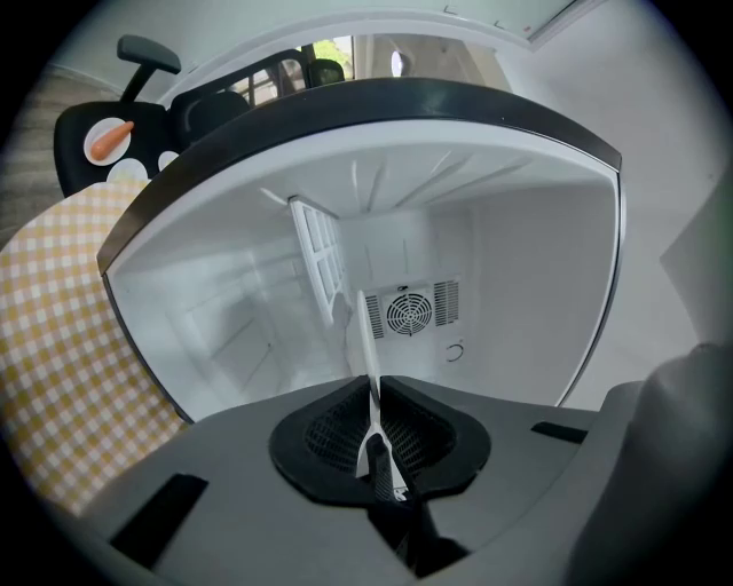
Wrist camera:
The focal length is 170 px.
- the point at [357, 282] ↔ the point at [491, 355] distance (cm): 27.5
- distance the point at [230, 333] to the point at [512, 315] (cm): 39.3
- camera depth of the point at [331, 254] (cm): 15.0
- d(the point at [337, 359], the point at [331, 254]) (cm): 25.1
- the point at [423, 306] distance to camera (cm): 28.9
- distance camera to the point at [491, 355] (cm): 26.8
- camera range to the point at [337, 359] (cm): 33.0
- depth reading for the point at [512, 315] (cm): 20.9
